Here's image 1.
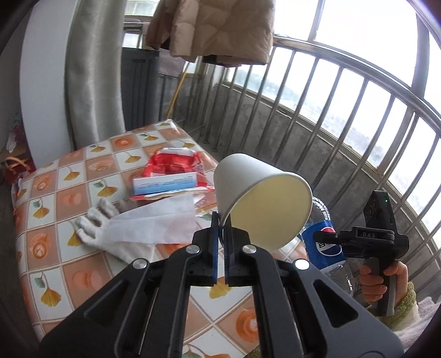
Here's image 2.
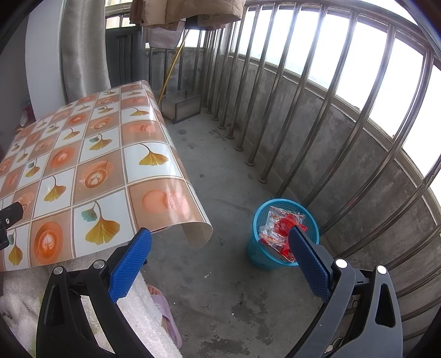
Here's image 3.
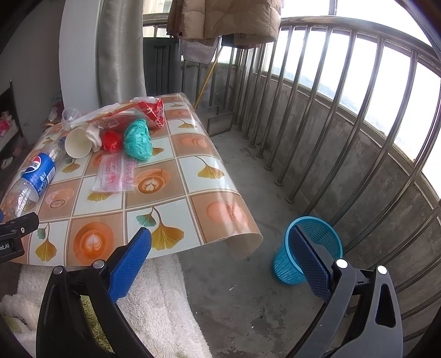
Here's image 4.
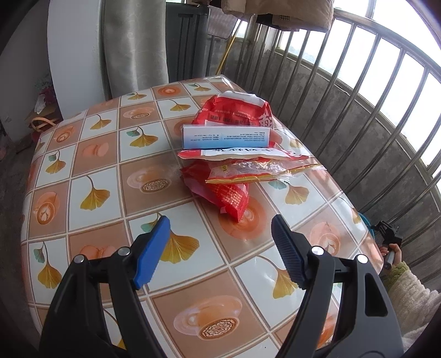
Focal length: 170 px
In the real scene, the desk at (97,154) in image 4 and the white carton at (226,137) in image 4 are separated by 0.23 m, point to point.
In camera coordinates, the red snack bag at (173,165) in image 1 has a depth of 0.39 m.
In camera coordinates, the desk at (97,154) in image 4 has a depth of 0.24 m.
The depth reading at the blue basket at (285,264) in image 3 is 0.52 m.
